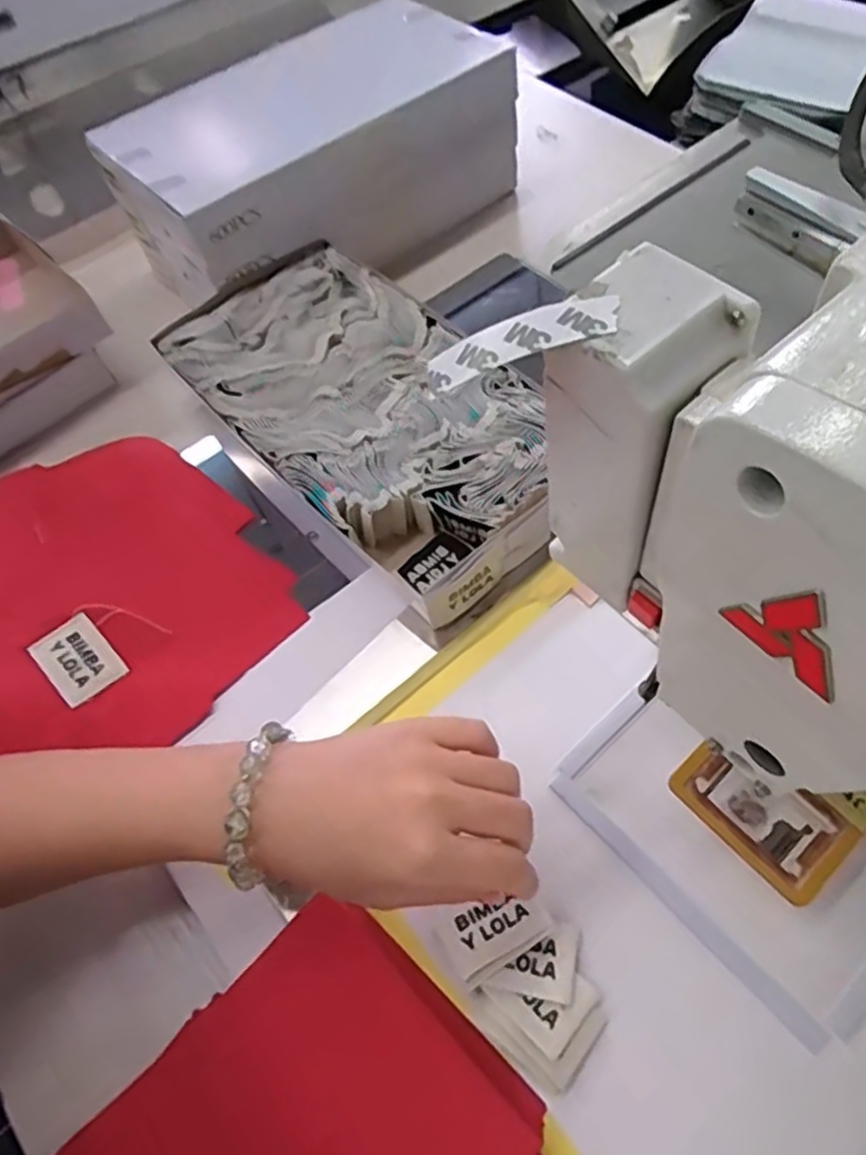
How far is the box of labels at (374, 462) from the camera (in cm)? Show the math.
Opposite edges: (234, 285), (522, 573)
Physical span ~ 27.8 cm
Span in the image = sqrt((522 - 234)**2 + (573 - 285)**2) = 407 px
Focal length ~ 730 px
Depth = focal length * physical span / span in the image = 730 * 27.8 / 407 = 49.9 cm
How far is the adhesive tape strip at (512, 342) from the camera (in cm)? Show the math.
Opposite edges: (428, 370), (620, 304)
Physical span ~ 5.9 cm
Span in the image = sqrt((620 - 428)**2 + (370 - 304)**2) = 203 px
Depth = focal length * physical span / span in the image = 730 * 5.9 / 203 = 21.2 cm
